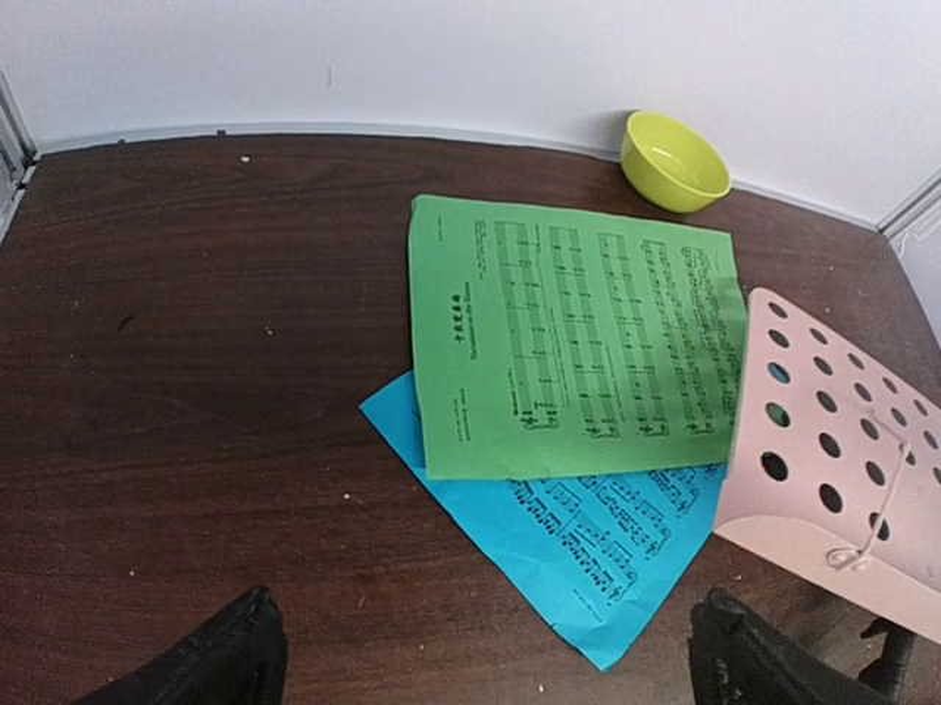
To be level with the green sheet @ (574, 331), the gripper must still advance 25.8cm.
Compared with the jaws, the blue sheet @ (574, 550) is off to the right.
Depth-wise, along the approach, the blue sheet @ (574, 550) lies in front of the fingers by 13.9cm.
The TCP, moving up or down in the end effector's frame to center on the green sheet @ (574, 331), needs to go 3.1cm down.
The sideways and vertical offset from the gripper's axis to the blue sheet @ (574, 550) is 5.0cm right and 12.0cm down.
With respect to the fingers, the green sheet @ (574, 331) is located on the right.
